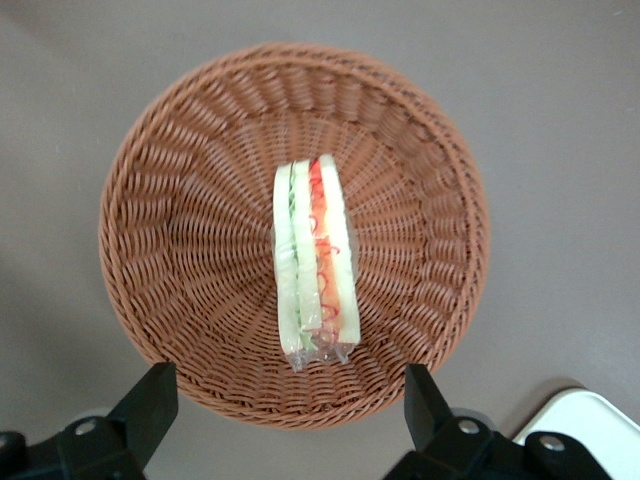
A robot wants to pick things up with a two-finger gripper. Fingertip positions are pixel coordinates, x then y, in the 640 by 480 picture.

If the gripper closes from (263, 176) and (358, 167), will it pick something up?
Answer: No

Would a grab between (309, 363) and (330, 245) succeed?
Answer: No

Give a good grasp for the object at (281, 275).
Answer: [[258, 260], [365, 248]]

